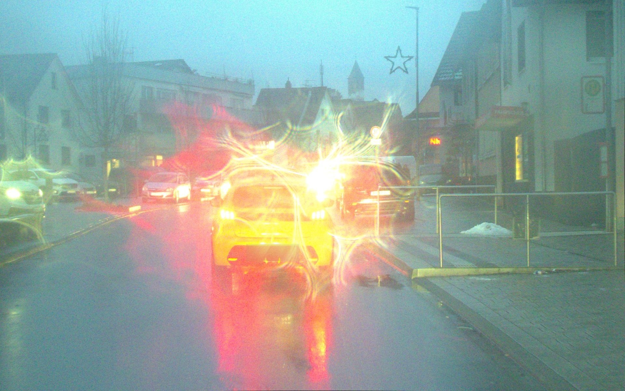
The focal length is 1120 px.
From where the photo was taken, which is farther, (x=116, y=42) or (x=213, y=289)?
(x=116, y=42)

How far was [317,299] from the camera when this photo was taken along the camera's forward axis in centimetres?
1475

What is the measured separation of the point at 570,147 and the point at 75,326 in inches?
778

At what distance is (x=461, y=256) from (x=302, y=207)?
150 inches

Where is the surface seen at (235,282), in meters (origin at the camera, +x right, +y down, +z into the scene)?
(-0.98, 1.18, 14.68)

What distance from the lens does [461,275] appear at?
15.5m

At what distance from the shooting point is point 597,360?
28.9 ft

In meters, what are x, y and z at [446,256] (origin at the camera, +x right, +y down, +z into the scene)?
(1.92, 0.90, 15.70)

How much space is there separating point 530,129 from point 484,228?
9.00 metres

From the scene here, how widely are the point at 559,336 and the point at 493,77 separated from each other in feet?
120

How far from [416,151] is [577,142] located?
30.1m

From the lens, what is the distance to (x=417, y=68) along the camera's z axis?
161 feet

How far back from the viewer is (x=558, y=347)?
958 cm

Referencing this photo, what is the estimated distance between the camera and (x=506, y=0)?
35.9m

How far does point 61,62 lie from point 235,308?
66375 millimetres

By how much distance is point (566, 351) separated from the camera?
9489 mm

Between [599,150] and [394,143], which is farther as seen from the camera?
[394,143]

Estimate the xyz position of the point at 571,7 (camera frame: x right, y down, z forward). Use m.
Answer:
(6.64, -4.67, 28.42)

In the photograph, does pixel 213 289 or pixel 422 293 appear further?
pixel 422 293

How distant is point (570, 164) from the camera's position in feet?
93.0

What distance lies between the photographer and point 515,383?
8.18 m

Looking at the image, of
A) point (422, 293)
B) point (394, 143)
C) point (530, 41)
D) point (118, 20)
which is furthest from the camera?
point (394, 143)

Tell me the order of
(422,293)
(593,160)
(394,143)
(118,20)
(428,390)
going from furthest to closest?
(394,143) > (118,20) > (593,160) > (422,293) > (428,390)
